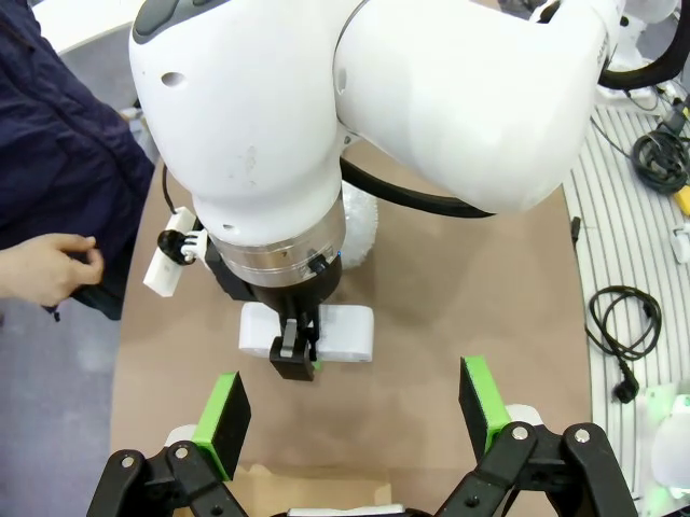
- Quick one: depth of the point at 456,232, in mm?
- roughly 473 millimetres
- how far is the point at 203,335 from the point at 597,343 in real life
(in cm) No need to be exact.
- roughly 57 centimetres
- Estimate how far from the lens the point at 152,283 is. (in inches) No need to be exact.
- roughly 11 inches
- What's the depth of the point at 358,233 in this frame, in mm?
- roughly 400 millimetres
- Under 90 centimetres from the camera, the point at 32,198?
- yes
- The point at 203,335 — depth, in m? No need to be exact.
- roughly 0.45 metres
